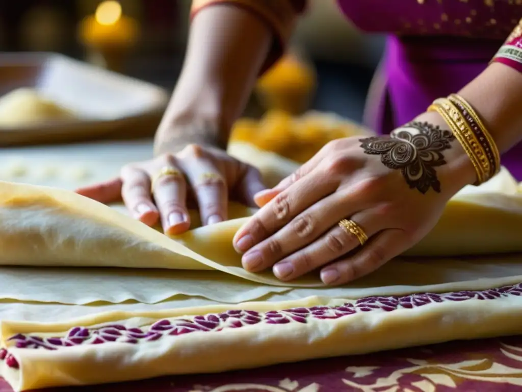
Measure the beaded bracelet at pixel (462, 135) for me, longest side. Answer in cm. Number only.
6.3
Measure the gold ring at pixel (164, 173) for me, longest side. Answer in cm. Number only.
2.1
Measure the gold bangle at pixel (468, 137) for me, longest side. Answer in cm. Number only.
6.1
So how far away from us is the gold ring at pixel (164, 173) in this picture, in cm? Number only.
69.2
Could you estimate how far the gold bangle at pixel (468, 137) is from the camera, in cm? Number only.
65.1
